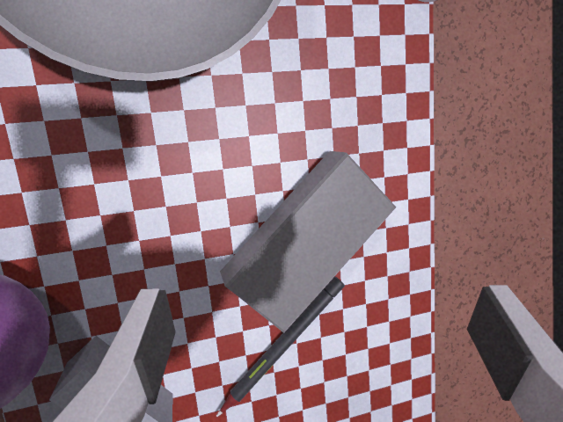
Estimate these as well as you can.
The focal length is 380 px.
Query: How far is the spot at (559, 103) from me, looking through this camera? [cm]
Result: Around 139.7 centimetres.
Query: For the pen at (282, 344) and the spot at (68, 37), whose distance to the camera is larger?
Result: The pen at (282, 344).
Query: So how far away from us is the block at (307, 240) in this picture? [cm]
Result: Around 21.7 centimetres.
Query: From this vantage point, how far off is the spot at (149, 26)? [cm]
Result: Around 19.6 centimetres.
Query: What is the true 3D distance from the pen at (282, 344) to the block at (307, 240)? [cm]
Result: Around 7.7 centimetres.
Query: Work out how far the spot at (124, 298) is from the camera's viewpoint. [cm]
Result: Around 22.4 centimetres.
